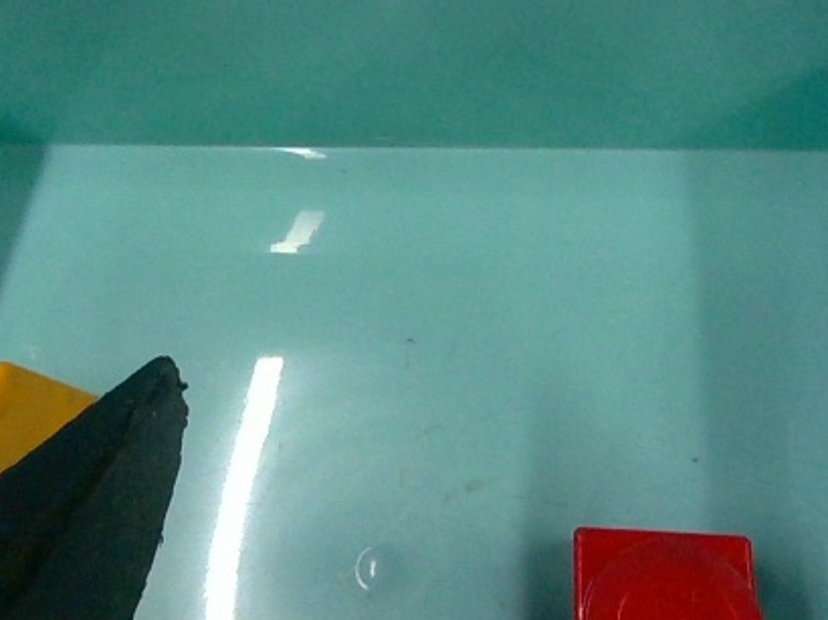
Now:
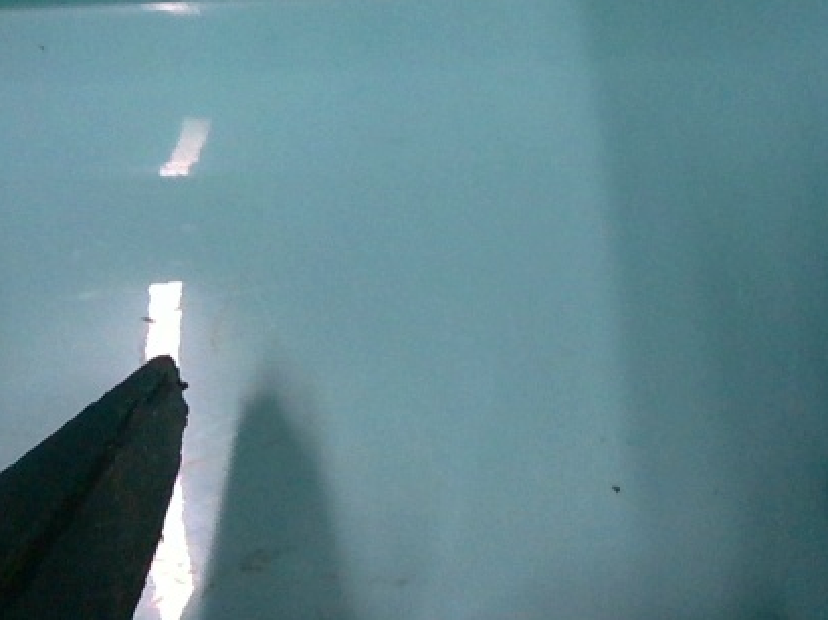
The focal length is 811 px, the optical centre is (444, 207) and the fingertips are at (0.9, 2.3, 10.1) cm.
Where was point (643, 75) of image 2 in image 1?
[723, 210]
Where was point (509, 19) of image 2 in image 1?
[637, 169]
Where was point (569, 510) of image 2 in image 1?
[664, 474]
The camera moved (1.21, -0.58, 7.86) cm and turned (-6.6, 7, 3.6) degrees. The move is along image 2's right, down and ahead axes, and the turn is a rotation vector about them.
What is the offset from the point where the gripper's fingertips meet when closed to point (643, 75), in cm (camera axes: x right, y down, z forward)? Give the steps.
Same point in image 1: (723, 210)
Lens distortion: small
With the camera's turn undone = (723, 210) rotated by (6.6, -7, -3.6) degrees = (614, 104)
Shift in x = 614 - 643 = -29 px
Pixels from centre = 614 - 444 = 170 px
Depth = (focal length * move right - pixels from centre * move ahead) / shift = (811 * 1.21 - 170 * 7.86) / (-29) = (981.31 - 1336.2) / (-29) = -354.89 / (-29) = 12.2 cm
Right of the camera = (x - centre x) * depth / focal length = (643 - 444) * 12.2 / 811 = 3.0 cm
Down from the camera = (y - centre y) * depth / focal length = (75 - 207) * 12.2 / 811 = -2.0 cm
From the fingertips = (right, down, depth) - fingertips = (3.0, -2.0, 12.2) - (0.9, 2.3, 10.1) = (2.1, -4.3, 2.1) cm
Would the fingertips close on that exact spot? no
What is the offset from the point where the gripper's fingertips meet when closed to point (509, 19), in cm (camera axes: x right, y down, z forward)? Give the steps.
Same point in image 1: (637, 169)
Lens distortion: small
With the camera's turn undone = (637, 169) rotated by (6.6, -7, -3.6) degrees = (531, 67)
Shift in y = 67 - 19 = 48 px
Pixels from centre = 67 - 207 = -140 px
Depth = (focal length * move down - pixels from centre * move ahead) / shift = (811 * (-0.58) - (-140) * 7.86) / 48 = (-470.38 - (-1100.4)) / 48 = 630.02 / 48 = 13.1 cm
Right of the camera = (x - centre x) * depth / focal length = (509 - 444) * 13.1 / 811 = 1.0 cm
Down from the camera = (y - centre y) * depth / focal length = (19 - 207) * 13.1 / 811 = -3.0 cm
From the fingertips = (right, down, depth) - fingertips = (1.0, -3.0, 13.1) - (0.9, 2.3, 10.1) = (0.1, -5.3, 3.0) cm
Would the fingertips close on that exact spot? no
